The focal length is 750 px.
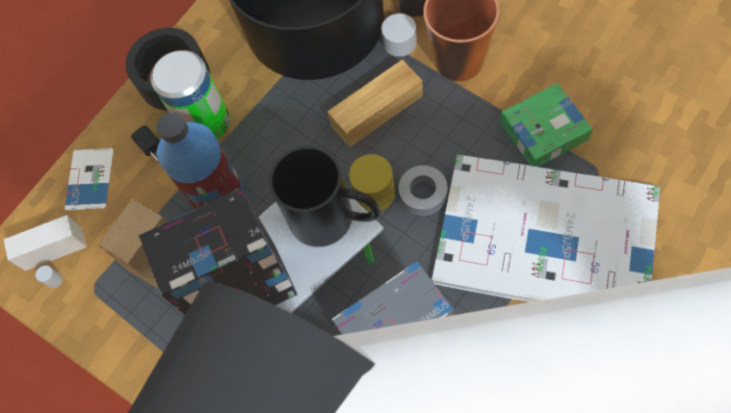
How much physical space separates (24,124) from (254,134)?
1.381 meters

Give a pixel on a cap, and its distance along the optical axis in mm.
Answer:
(49, 276), 907 mm

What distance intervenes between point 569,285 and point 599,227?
0.265 feet

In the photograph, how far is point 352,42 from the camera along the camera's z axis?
3.176 feet

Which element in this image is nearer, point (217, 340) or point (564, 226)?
point (217, 340)

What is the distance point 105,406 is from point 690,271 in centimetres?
139.7

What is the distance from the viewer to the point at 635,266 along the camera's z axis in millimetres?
855

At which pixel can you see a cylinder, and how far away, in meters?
[373,179], 0.884 meters

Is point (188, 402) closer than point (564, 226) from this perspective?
Yes

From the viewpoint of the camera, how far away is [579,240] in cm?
87.4

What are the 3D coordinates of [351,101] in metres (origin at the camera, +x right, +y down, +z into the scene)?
(-0.018, -0.132, 0.951)

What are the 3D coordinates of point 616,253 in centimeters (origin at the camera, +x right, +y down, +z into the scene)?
(28.9, 5.4, 86.3)

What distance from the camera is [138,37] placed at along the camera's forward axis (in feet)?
7.182

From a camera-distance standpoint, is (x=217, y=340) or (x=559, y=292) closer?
(x=217, y=340)

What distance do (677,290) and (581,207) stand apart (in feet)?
1.650

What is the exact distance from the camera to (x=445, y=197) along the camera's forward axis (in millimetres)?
915

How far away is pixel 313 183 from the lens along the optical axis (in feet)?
2.719

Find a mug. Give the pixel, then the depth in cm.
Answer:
(312, 187), 83.7 cm

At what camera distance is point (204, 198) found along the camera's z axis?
2.916 ft

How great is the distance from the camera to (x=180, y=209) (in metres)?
0.956
